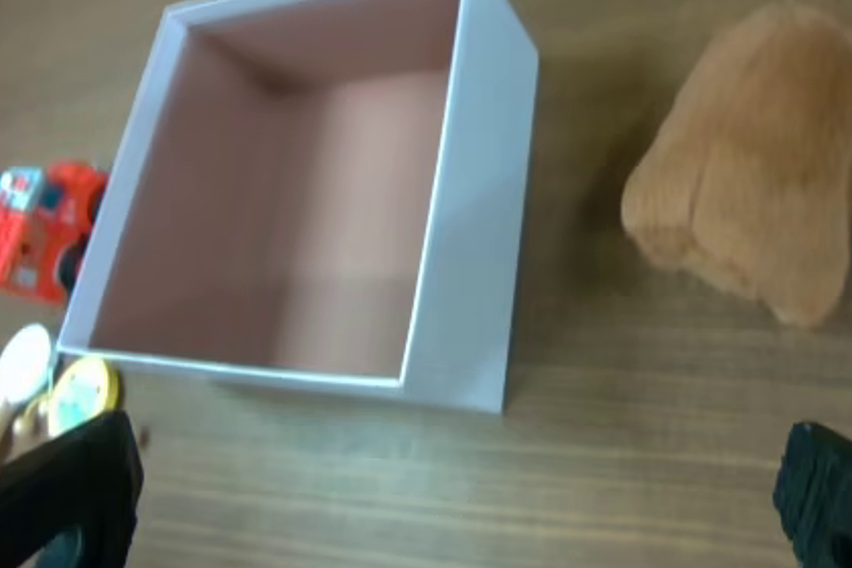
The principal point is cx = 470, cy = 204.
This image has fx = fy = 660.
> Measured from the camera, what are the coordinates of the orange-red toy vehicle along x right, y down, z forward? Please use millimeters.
(-273, 31, 398)
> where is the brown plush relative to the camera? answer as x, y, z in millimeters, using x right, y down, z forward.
(92, -10, 211)
